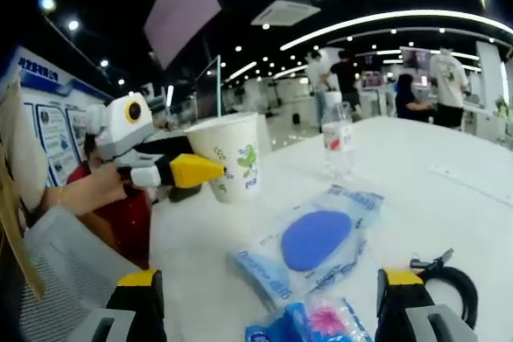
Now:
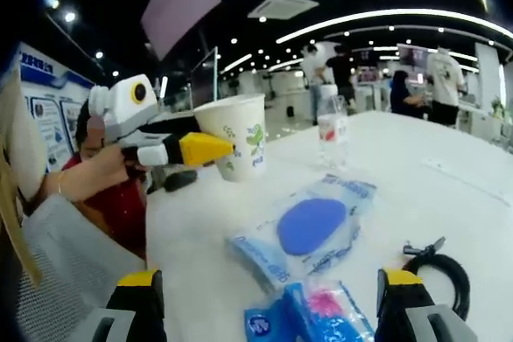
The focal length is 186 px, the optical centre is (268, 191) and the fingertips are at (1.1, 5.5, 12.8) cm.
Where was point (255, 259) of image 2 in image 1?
[257, 275]
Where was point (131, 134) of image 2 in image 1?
[126, 153]
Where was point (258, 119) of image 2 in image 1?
[250, 140]
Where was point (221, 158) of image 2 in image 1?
[213, 180]
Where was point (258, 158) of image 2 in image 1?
[251, 180]
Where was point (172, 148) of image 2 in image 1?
[164, 170]
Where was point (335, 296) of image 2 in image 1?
[338, 313]
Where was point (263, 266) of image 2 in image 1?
[265, 282]
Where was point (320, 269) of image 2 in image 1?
[324, 286]
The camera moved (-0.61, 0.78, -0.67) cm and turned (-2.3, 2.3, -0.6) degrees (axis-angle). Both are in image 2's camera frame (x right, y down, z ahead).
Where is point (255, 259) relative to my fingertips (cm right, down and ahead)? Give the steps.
Same point in image 1: (257, 275)
Lens distortion: small
With the camera's turn undone = (257, 275) rotated by (2.3, -2.3, 0.6) degrees = (249, 266)
Shift in y = 266 - 259 = 7 px, too small to triangulate
Depth by eye ≈ 19.3 cm
Right of the camera ≈ -1.4 cm
Down from the camera ≈ 7.4 cm
From the fingertips = (right, down, depth) - fingertips = (-1.4, 7.4, 19.3) - (1.1, 5.5, 12.8) = (-2.5, 1.9, 6.5) cm
Between the fingers? no
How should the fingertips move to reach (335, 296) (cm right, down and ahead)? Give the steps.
Same point in image 1: (338, 313)
Lens distortion: too large to triangulate
Depth by eye ≈ 15.2 cm
Right of the camera ≈ 6.6 cm
Down from the camera ≈ 10.2 cm
From the fingertips = (right, down, depth) - fingertips = (6.6, 10.2, 15.2) - (1.1, 5.5, 12.8) = (5.5, 4.7, 2.4) cm
Between the fingers? no
